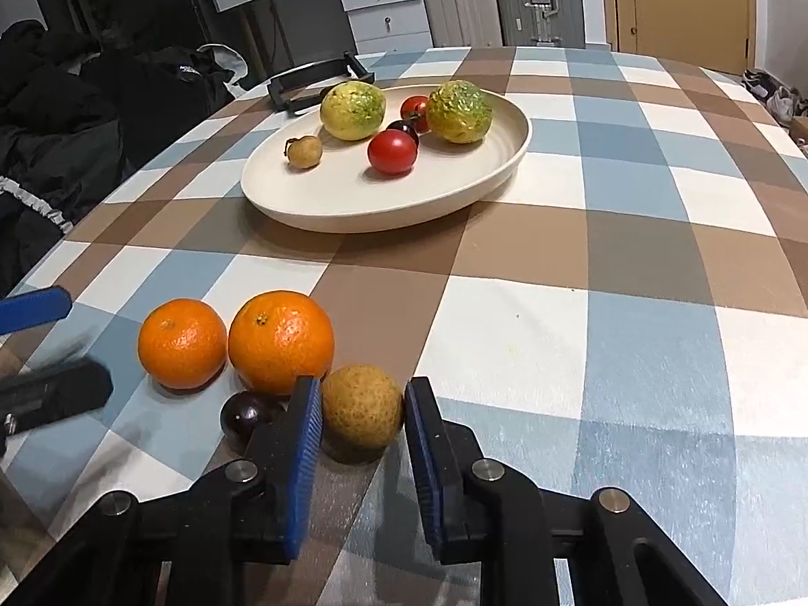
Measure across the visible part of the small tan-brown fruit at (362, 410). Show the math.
Real size ≈ 2.8 cm
Edge pixels: (362, 364), (362, 448)
Size in the image = 448 - 364 = 84 px
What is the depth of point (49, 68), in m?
0.588
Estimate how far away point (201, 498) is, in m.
0.065
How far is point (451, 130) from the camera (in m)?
0.273
